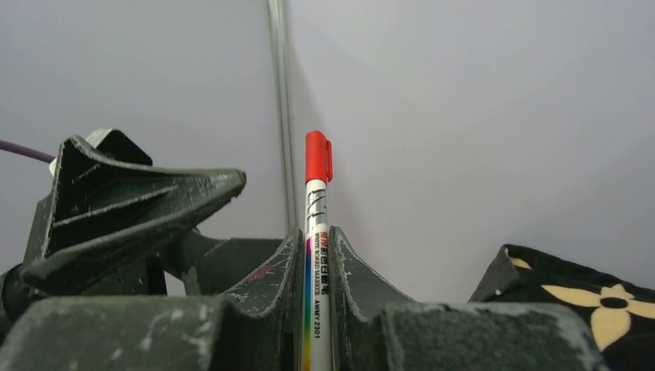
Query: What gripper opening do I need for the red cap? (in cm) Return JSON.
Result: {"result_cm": 1.4}
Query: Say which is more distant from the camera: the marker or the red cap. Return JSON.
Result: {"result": "red cap"}
